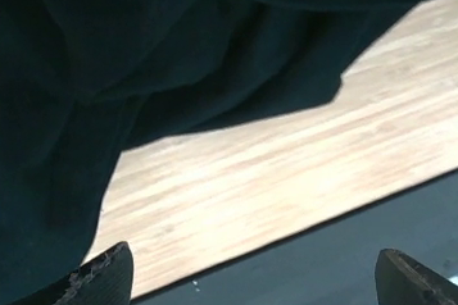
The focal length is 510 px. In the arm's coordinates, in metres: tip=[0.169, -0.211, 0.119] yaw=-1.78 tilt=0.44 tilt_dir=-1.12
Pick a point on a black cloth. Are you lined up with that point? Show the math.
Black cloth: at (118, 17)
Spot straight below the gripper: (187, 123)
Error right in the picture: about -0.026 m
Error up in the picture: about 0.062 m
Picture right, in the arm's axes = (cos(yaw), sin(yaw)) = (cos(-1.78), sin(-1.78)) = (-0.208, -0.978)
Picture up, in the arm's axes = (-sin(yaw), cos(yaw)) = (0.978, -0.208)
Move = error right * picture right + error up * picture up = -0.026 * (-0.208, -0.978) + 0.062 * (0.978, -0.208) = (0.066, 0.013) m
Goal = tip + move = (0.169, -0.211) + (0.066, 0.013) = (0.235, -0.198) m
Length of the move = sqrt(0.066^2 + 0.013^2) = 0.067 m
Lined up (within 0.02 m)? 0.067 >= 0.02, so no
